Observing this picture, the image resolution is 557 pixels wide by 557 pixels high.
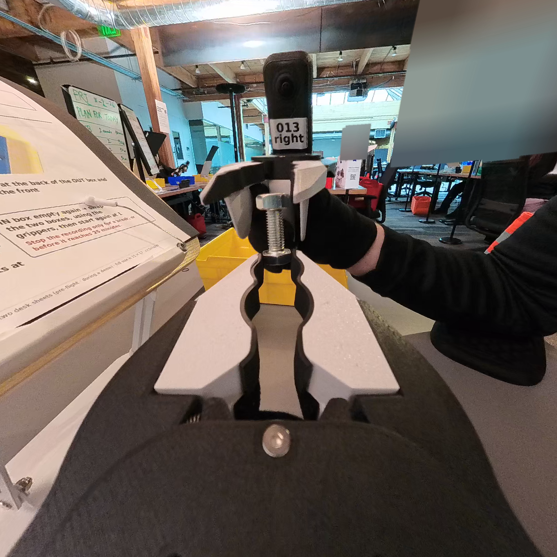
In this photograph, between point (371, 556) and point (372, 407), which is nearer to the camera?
point (371, 556)

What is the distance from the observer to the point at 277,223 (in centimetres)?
13.0

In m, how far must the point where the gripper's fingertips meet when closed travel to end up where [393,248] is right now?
0.220

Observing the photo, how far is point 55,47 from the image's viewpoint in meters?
4.293

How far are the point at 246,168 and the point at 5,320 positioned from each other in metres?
0.178

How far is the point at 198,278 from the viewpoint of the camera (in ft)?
1.948

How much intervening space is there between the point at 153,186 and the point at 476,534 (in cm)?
293.7

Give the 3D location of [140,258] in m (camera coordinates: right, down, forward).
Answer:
(-0.128, -0.019, 0.217)

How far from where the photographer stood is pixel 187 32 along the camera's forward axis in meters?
3.455

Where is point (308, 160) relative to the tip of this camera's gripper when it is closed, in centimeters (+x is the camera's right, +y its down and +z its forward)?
(2.8, -9.5, 6.7)

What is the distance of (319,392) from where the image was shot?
70 mm

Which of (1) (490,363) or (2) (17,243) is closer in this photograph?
(2) (17,243)

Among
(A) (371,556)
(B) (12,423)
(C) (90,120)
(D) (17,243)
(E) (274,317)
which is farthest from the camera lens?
(C) (90,120)

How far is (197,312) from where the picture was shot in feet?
0.290

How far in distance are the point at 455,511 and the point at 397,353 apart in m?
0.037

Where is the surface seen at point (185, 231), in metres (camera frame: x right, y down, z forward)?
(-0.116, -0.059, 0.293)

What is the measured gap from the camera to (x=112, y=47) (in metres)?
4.486

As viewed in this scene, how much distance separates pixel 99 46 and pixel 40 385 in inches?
268.28

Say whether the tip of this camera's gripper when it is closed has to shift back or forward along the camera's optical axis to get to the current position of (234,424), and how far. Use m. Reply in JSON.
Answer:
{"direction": "back", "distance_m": 0.100}

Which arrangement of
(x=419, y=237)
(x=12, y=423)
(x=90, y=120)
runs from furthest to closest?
(x=419, y=237) → (x=90, y=120) → (x=12, y=423)

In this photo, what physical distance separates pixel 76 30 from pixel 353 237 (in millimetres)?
6163

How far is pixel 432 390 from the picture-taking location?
0.204ft

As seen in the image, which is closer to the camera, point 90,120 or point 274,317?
point 274,317

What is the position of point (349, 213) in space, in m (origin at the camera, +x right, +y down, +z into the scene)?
(0.086, -0.079, 0.284)

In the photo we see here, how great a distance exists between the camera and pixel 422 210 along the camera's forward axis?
4.302 m

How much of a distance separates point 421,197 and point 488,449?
497.4cm

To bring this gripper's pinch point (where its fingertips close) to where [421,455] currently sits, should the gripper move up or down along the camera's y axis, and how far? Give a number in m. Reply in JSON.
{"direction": "down", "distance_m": 0.051}
